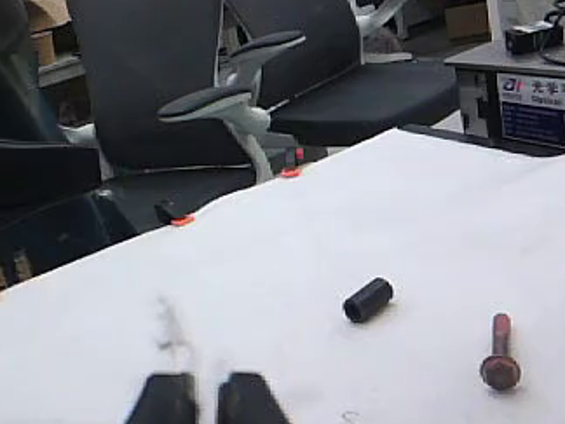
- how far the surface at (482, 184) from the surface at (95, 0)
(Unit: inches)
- 49 in.
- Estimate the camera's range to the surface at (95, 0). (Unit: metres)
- 1.76 m.
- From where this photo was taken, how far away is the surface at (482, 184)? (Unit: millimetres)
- 750 mm.
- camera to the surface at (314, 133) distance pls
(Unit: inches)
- 77 in.
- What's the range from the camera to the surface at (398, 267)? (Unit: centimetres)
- 64 cm.
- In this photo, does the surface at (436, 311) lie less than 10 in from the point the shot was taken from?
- No.
